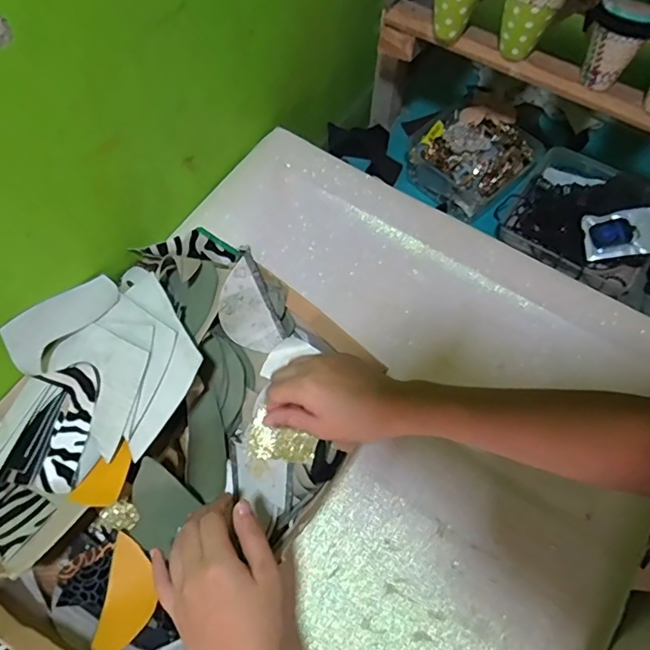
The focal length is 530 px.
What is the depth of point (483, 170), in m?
0.790
